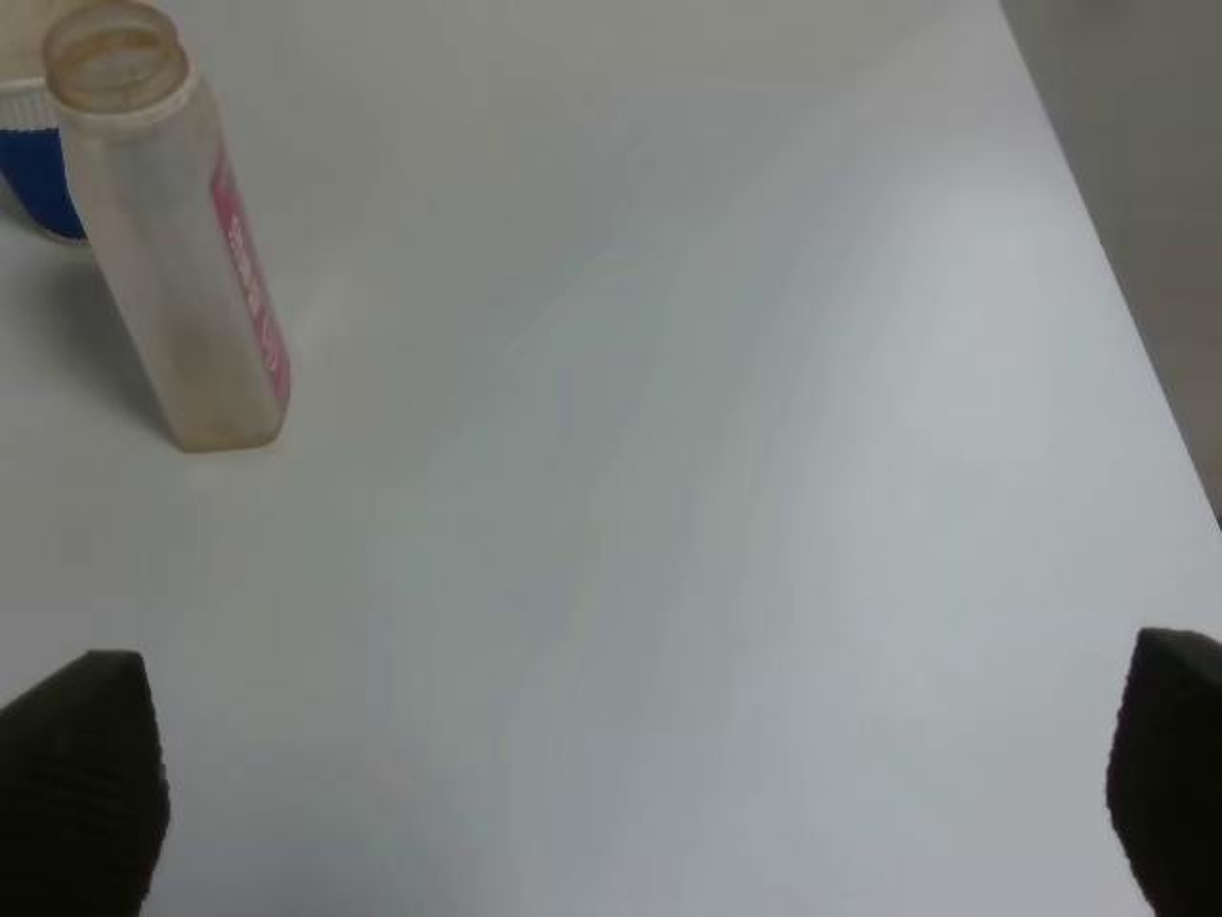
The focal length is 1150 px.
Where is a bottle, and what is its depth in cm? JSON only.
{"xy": [172, 249], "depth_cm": 34.5}
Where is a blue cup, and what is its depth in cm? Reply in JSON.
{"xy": [29, 165], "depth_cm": 44.4}
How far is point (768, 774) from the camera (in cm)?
34.9
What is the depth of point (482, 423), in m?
0.426
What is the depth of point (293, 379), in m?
0.435
